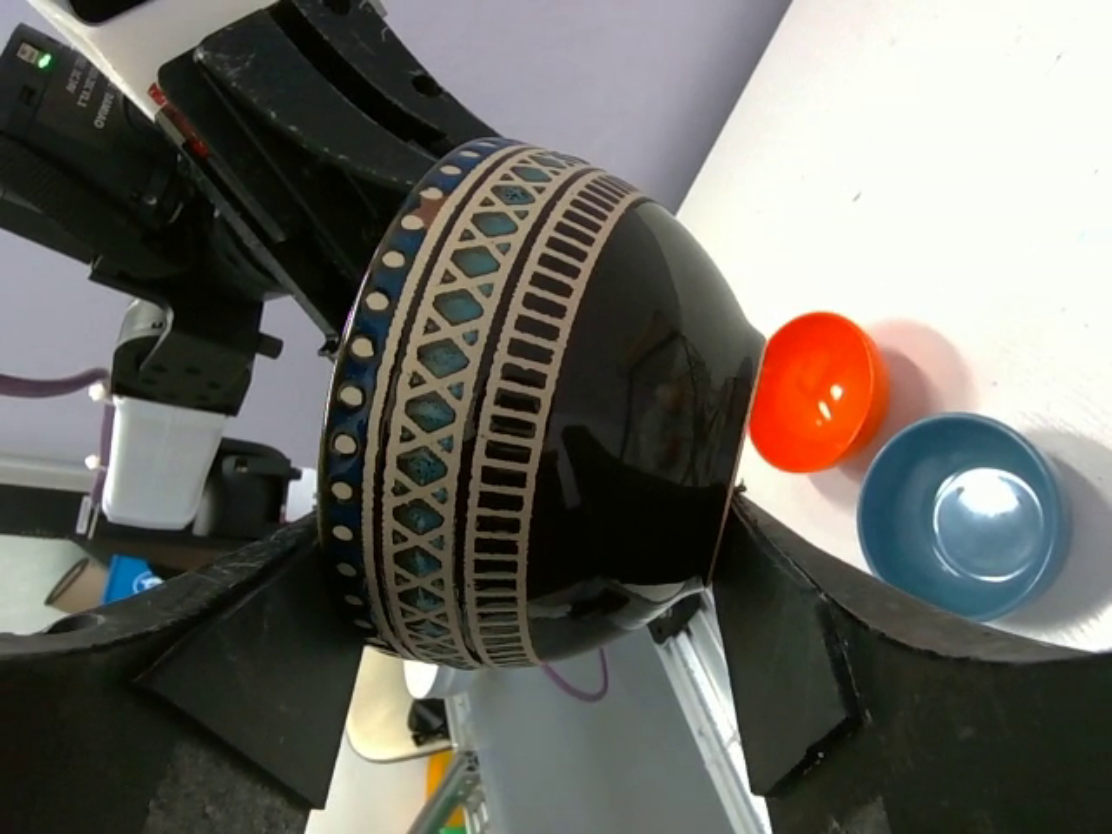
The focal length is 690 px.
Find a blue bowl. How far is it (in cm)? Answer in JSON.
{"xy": [963, 513], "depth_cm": 40.7}
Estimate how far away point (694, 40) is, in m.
0.684
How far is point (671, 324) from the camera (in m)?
0.113
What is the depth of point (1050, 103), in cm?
41.1
